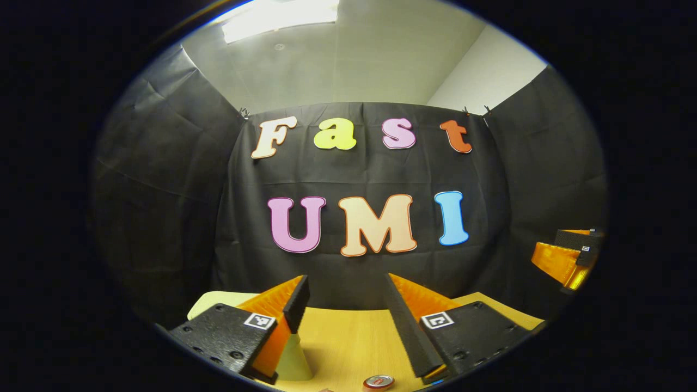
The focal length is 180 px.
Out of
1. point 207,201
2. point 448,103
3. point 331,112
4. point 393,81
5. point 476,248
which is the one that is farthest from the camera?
point 393,81

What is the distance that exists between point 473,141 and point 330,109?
0.88 meters

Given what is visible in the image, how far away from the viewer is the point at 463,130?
0.78 m

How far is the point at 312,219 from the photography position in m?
0.75

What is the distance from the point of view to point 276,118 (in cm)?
94.3

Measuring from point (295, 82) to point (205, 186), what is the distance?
1.76 m

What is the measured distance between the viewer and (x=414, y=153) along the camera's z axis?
0.79 meters

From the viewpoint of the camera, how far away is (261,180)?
2.713 ft

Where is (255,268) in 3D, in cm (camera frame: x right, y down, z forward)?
(-49.2, 42.3, 74.5)

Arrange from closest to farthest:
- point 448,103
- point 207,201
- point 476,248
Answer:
point 476,248 < point 207,201 < point 448,103

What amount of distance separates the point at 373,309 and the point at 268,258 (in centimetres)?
59.4

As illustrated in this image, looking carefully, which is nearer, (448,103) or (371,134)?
(371,134)

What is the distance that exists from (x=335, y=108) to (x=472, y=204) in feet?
3.19

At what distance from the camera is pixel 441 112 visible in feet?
2.77

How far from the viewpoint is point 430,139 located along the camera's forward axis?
2.638ft

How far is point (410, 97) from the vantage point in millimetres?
1765

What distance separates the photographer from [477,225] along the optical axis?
0.61 meters

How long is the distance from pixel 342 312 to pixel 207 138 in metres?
1.18

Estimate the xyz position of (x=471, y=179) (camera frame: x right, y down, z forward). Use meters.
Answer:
(0.591, -0.097, 0.672)

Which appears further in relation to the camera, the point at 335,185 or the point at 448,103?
the point at 448,103

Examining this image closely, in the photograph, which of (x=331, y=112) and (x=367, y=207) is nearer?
(x=367, y=207)

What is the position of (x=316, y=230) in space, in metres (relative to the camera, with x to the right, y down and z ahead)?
(-0.140, 0.163, 0.741)

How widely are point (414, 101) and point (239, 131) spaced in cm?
208.3
